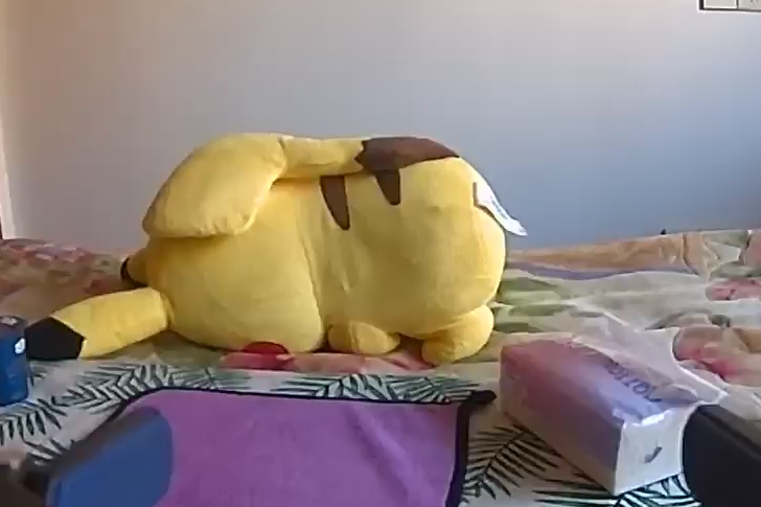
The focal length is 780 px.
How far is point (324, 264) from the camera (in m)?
0.776
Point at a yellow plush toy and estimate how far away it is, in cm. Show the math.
Pixel: (354, 246)
Edge pixels: (275, 343), (277, 136)
Size in pixels = √((277 − 275)² + (343 − 136)²) = 207 px
Physical size ≈ 21.5 cm
Depth = focal length × physical size ÷ size in pixels = 780 × 21.5 ÷ 207 = 81.0 cm
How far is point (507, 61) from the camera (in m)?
1.729
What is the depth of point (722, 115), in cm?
169.0
